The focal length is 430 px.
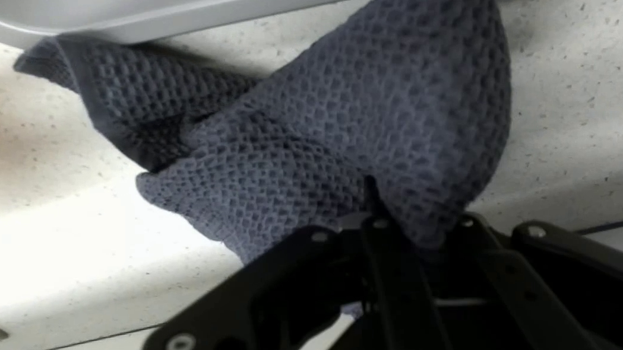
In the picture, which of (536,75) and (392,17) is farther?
(536,75)

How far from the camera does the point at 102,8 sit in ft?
0.563

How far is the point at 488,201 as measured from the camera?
26.9cm

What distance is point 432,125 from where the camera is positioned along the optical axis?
11.7 cm

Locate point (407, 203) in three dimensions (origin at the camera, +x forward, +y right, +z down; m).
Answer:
(0.127, 0.028, 0.008)

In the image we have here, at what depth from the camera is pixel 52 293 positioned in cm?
34.9

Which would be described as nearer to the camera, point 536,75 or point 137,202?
point 536,75

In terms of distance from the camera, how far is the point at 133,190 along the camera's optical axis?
263 millimetres

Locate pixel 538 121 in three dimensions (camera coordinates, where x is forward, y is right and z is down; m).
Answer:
(0.225, 0.119, -0.028)

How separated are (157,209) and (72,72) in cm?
12.3

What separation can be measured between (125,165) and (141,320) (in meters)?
0.191

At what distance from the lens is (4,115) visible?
223 mm

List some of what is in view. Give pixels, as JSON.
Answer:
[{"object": "gathered gray-blue cloth", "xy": [338, 139]}]

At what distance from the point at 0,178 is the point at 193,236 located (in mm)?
116

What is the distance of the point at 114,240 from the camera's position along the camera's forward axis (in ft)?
0.983

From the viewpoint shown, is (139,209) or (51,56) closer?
(51,56)

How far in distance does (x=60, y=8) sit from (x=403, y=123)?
0.146m

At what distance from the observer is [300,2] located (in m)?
0.163
